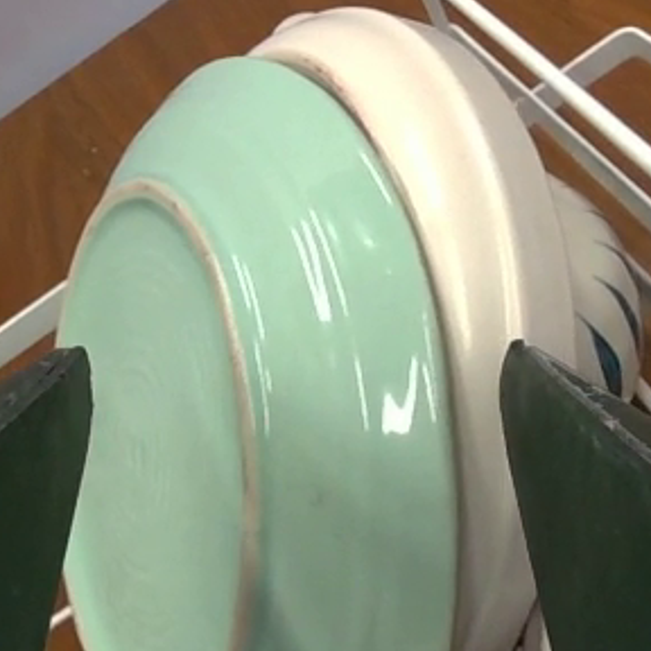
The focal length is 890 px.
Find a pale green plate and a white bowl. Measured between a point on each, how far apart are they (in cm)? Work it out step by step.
Pale green plate: pixel (265, 554), depth ≈ 16.4 cm
White bowl: pixel (455, 148), depth ≈ 16.8 cm
Offset in the image plane ≈ 8.4 cm
Depth offset = 16.8 − 16.4 = 0.4 cm
Distance = √(offset in the image plane² + depth offset²) = √(8.4² + 0.4²) = 8.4 cm
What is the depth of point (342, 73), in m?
0.191
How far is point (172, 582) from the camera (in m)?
0.197
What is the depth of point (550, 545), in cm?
11.8
